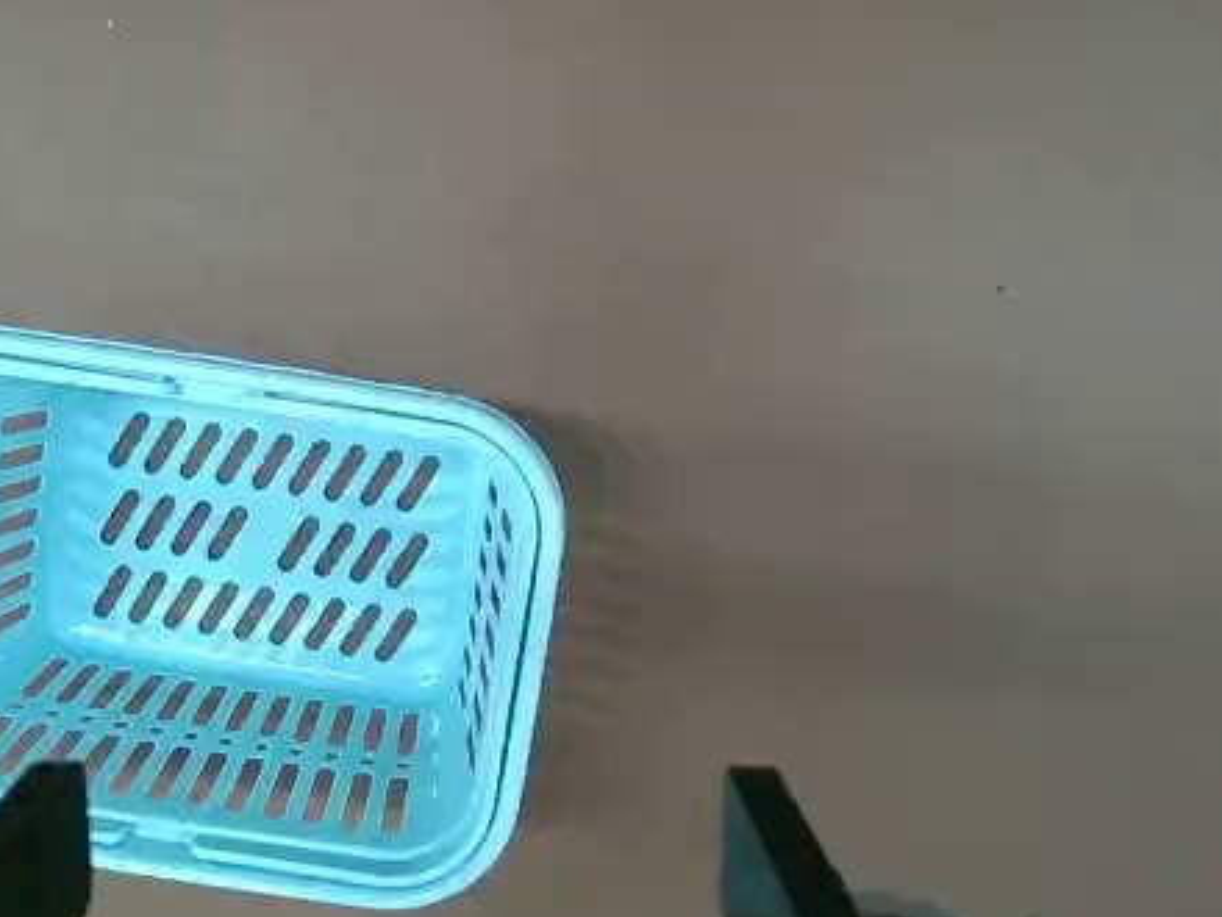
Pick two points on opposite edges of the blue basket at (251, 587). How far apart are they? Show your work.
Actual size ≈ 23.6 cm
Edge pixels: (139, 870), (218, 359)
Size in pixels = √((218 − 139)² + (870 − 359)²) = 517 px
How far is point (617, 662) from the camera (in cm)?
65.3
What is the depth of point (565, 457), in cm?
63.9
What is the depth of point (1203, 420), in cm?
62.7
